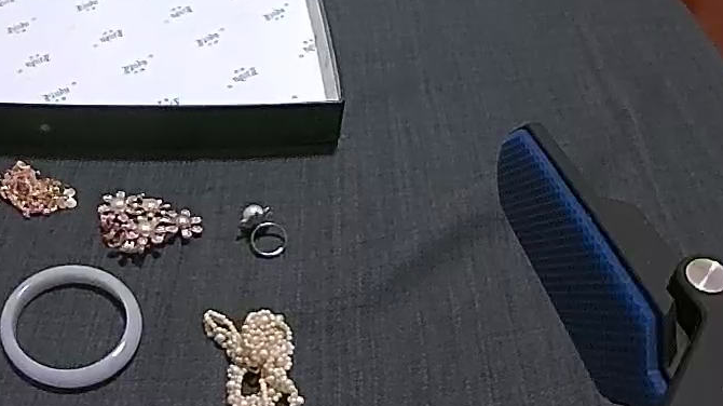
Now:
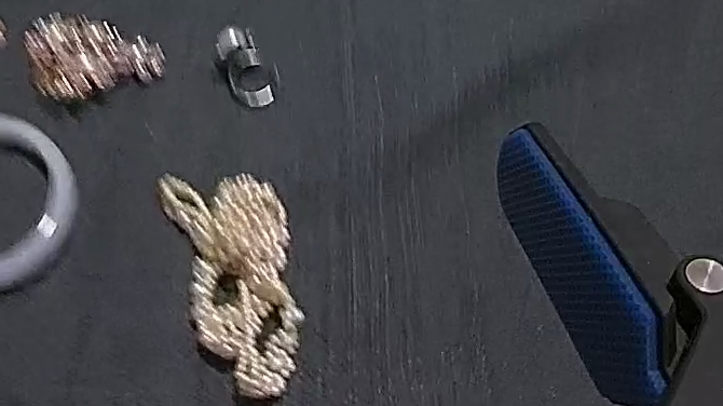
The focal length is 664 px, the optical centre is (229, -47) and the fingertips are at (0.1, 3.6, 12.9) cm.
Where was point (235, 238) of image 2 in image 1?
[257, 350]
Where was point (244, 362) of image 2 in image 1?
out of view
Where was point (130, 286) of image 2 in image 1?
[181, 384]
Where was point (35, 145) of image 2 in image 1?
[110, 287]
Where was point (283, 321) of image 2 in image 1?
[289, 404]
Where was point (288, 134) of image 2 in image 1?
[292, 277]
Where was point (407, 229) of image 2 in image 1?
[377, 343]
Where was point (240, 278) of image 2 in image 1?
[260, 376]
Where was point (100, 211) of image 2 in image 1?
[159, 334]
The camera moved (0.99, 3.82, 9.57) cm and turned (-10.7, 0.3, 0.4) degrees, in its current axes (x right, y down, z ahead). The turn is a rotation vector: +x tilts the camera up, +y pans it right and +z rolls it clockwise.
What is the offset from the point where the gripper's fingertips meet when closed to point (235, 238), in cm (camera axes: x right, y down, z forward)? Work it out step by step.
Match in image 1: (257, 350)
Lens distortion: too large to triangulate
Estimated depth ~ 19.3 cm
Right of the camera ~ 0.2 cm
Down from the camera ~ 8.9 cm
Offset = (right, down, depth) - fingertips = (0.2, 8.9, 19.3) - (0.1, 3.6, 12.9) = (0.1, 5.3, 6.4) cm
Between the fingers? no
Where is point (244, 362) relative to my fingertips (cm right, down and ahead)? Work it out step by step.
Match in image 1: out of view, so can't triangulate
Estimated depth ~ 16.4 cm
Right of the camera ~ 0.4 cm
Down from the camera ~ 11.7 cm
Offset = (right, down, depth) - fingertips = (0.4, 11.7, 16.4) - (0.1, 3.6, 12.9) = (0.3, 8.1, 3.5) cm
Between the fingers? no
